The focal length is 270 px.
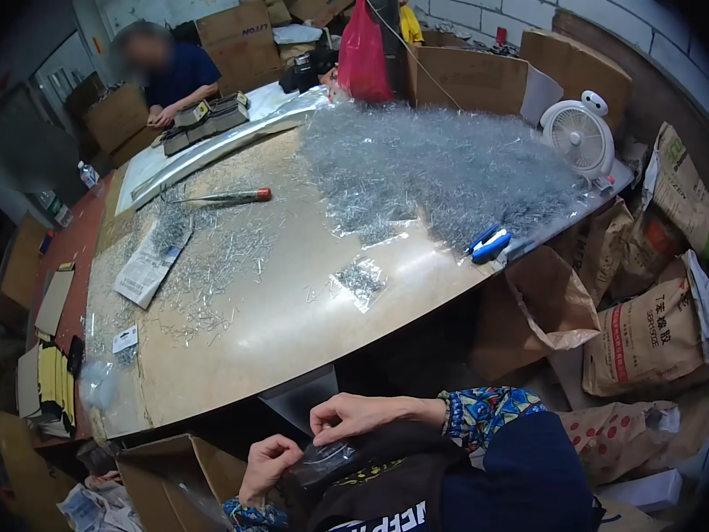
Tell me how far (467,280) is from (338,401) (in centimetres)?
31.6

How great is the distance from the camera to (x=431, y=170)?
558mm

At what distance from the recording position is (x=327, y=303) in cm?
48.5

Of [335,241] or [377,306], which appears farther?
[335,241]

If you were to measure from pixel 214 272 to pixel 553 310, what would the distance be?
1.078 meters

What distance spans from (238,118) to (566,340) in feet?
4.225

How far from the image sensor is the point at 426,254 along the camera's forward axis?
1.696ft

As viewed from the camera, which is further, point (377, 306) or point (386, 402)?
point (377, 306)

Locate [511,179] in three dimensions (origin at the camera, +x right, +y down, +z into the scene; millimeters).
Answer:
(368, -206, 541)

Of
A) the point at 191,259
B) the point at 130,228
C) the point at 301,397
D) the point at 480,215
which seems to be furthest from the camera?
the point at 130,228

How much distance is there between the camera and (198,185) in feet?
2.270

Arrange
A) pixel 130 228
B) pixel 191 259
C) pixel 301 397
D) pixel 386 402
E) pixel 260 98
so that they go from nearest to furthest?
1. pixel 386 402
2. pixel 301 397
3. pixel 191 259
4. pixel 130 228
5. pixel 260 98

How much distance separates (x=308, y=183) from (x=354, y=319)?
35.7cm

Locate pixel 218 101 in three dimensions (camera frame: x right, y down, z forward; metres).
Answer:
(-0.546, -0.675, 0.860)

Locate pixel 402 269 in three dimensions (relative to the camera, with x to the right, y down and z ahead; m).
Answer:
(0.089, 0.006, 0.505)

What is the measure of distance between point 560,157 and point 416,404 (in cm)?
78.1

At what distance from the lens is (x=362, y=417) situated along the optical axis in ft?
1.057

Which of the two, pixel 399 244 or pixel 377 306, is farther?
pixel 399 244

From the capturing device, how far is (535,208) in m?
0.510

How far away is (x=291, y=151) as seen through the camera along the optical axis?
71.8 centimetres

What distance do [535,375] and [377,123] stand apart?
1.137 m

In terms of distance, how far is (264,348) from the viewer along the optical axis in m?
0.449

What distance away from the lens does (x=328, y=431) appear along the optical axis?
324mm
